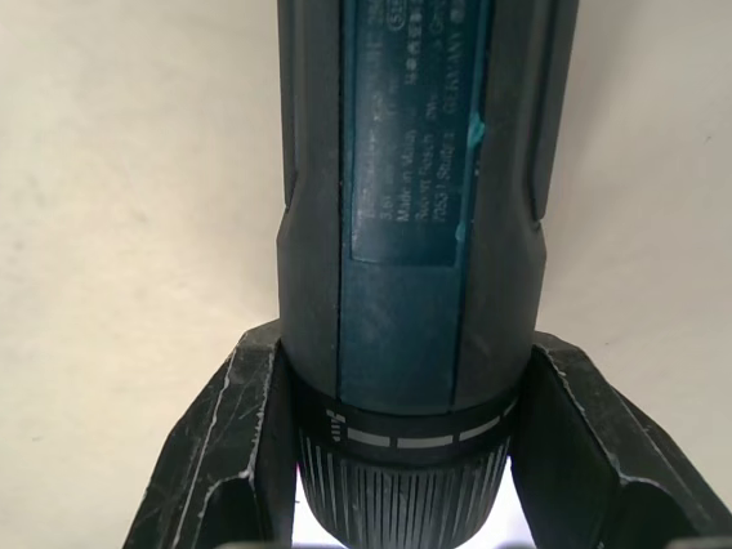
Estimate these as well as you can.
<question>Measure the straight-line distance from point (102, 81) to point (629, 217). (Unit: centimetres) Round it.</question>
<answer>about 10 centimetres</answer>
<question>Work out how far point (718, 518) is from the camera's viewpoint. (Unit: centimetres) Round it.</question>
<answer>about 6 centimetres</answer>
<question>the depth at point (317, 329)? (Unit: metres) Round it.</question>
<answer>about 0.07 metres</answer>
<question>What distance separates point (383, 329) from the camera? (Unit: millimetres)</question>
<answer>about 65 millimetres</answer>
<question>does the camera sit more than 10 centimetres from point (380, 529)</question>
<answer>nope</answer>
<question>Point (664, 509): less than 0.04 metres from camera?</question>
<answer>nope</answer>
